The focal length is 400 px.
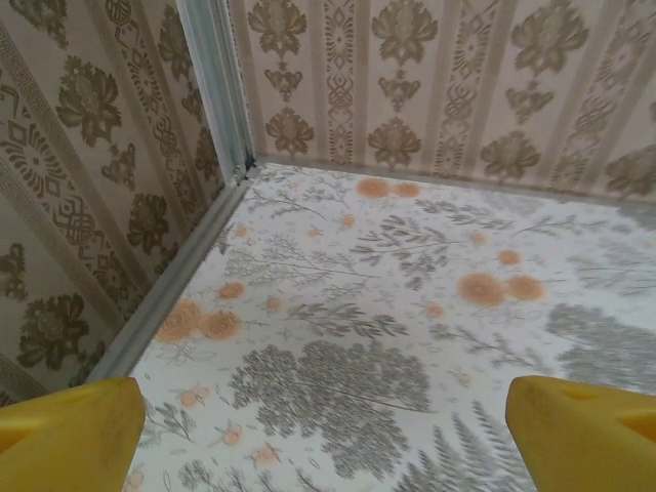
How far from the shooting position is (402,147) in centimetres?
51.3

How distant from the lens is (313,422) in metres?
0.29

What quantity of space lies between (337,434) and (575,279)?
268 mm

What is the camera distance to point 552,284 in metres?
0.38

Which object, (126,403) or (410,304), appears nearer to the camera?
(126,403)

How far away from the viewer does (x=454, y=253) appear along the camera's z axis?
1.341 ft

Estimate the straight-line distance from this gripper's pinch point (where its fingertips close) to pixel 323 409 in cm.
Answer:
22.6

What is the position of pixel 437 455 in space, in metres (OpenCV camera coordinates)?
(0.074, 0.145, 0.276)

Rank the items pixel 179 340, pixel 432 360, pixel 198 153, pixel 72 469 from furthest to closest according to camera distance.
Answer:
pixel 198 153, pixel 179 340, pixel 432 360, pixel 72 469

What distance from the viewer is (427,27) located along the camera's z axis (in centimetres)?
41.0

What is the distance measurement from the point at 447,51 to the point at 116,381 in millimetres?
444

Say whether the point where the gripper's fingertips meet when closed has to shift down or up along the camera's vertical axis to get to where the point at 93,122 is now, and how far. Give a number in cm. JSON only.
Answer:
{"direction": "up", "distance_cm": 14.2}

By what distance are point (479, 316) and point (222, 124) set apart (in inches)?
14.86

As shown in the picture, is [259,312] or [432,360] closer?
[432,360]

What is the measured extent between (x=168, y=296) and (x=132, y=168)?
132 mm

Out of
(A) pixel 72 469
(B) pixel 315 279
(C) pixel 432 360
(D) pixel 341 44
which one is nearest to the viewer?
(A) pixel 72 469

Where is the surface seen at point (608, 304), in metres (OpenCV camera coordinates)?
(0.250, 0.053, 0.357)

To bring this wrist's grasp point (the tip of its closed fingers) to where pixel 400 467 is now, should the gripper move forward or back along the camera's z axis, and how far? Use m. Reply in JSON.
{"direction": "forward", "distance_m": 0.178}

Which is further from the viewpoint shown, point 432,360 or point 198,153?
point 198,153

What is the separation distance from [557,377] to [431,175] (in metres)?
0.30

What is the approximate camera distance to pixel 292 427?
0.960ft

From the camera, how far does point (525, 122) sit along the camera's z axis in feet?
1.47

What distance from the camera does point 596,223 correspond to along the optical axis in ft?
1.41

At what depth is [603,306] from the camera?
35.7 cm

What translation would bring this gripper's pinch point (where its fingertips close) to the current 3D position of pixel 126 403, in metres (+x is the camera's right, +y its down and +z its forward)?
(-0.047, 0.000, -0.006)

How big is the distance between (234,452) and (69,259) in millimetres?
213

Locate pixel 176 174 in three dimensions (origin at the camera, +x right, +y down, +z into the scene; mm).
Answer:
(-181, -84, 465)
